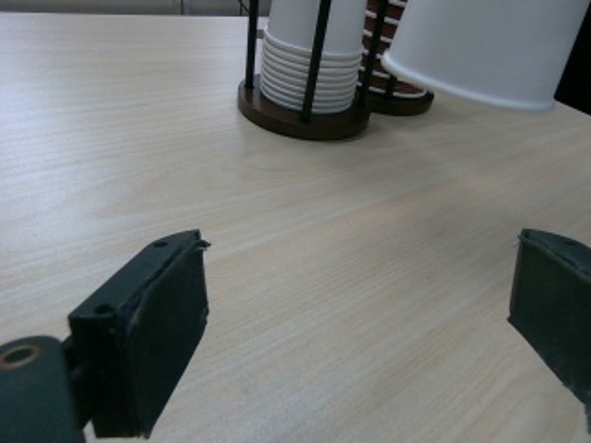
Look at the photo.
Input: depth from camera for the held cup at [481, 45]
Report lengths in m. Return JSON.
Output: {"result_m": 0.14}
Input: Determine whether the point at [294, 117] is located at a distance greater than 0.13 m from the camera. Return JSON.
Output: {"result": true}
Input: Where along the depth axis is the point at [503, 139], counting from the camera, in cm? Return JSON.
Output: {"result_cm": 34}
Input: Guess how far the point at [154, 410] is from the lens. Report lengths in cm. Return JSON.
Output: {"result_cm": 7}
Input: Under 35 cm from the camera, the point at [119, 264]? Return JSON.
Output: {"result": true}
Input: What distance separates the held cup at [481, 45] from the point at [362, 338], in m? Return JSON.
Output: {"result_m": 0.12}
